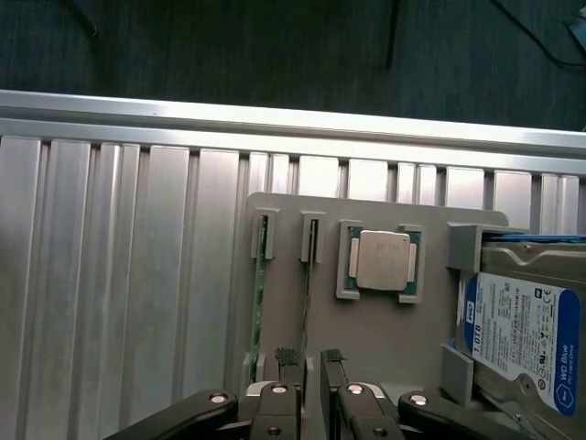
distance from camera to point (403,62) ... 118 cm.
distance from camera to the grey plastic holder tray near (385,338) ... 28 cm.
point (49,203) to the grey plastic holder tray near (385,338) dist ... 28 cm.
depth of point (49,203) ... 28 cm.
camera range to point (93,306) ... 28 cm.
farther from viewpoint point (298,63) vs point (90,407) ... Point (298,63).
3D dist point (93,306) to point (298,63) ... 107 cm.
